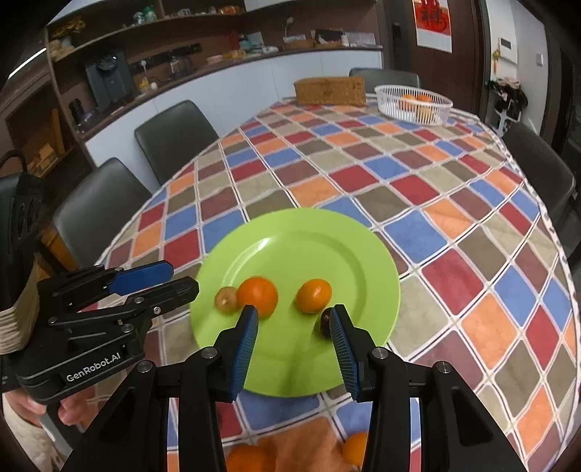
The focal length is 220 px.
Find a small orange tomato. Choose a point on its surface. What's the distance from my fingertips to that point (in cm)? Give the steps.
Where the fingertips would meet: at (295, 312), depth ≈ 12.9 cm
Small orange tomato: at (314, 296), depth ≈ 19.8 cm
Ahead = object depth - fingertip depth = 19.8 - 12.9 = 6.9 cm
Right of the fingertips ≈ 1.7 cm
Down from the fingertips ≈ 0.5 cm
Straight-line distance = sqrt(ahead^2 + right^2 + down^2) = sqrt(6.9^2 + 1.7^2 + 0.5^2) = 7.1 cm
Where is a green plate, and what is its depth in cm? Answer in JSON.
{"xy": [301, 227], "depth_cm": 27.6}
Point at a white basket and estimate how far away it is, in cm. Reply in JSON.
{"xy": [414, 104], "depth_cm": 45.8}
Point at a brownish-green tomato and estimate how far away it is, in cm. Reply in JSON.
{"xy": [226, 298], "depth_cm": 21.0}
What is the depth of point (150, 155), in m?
0.746
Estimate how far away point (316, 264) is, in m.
0.247
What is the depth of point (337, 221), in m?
0.267
